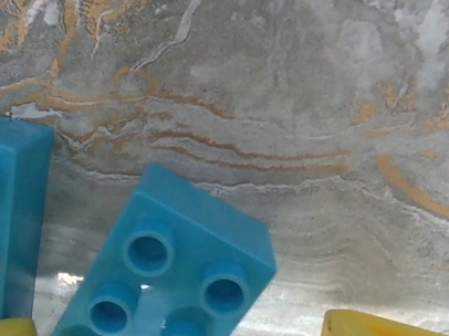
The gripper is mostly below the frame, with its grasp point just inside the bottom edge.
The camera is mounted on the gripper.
Prompt: Find how much the light blue brick seen at 152,314 is above or below the end effector axis, per the wrist camera. In centimetres, please. Reply in plain English.
Response: In the gripper's frame, the light blue brick seen at 152,314 sits relative to its pointing line, up or down, at 0.8 centimeters up.

